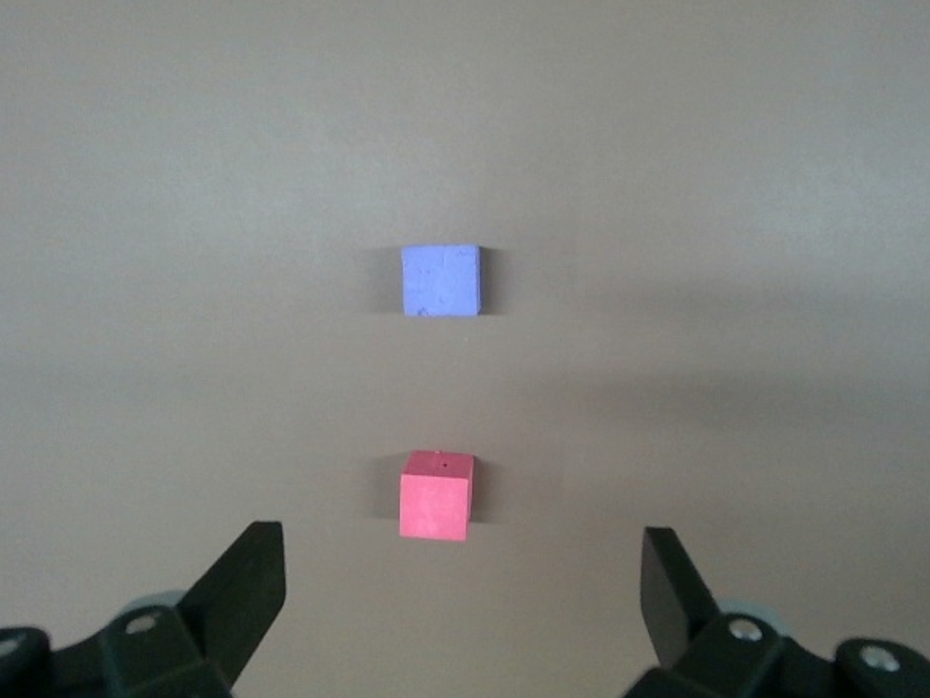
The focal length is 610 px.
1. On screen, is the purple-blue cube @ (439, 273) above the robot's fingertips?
Yes.
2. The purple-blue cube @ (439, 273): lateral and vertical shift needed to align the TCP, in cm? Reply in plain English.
About 4 cm left and 8 cm up.
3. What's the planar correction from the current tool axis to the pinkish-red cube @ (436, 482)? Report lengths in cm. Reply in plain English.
It's 5 cm left and 10 cm down.
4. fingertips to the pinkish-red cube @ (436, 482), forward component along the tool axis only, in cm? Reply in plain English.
36 cm.
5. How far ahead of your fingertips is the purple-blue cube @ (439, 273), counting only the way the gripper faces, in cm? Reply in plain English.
35 cm in the pointing direction.
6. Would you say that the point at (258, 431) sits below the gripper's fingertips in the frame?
No.
